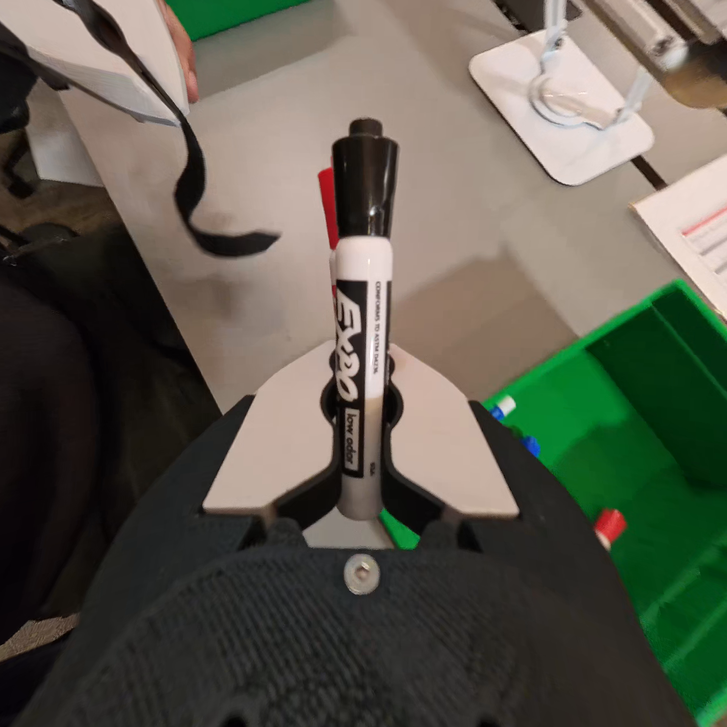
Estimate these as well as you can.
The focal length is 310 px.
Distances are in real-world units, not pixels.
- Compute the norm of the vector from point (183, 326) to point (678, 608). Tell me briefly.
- Roughly 47.4 cm in a straight line.
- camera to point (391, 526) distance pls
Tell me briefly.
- 23.0 cm.
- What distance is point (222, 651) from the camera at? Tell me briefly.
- 4.2 cm.
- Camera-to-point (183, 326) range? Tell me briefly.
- Close to 30.7 cm.
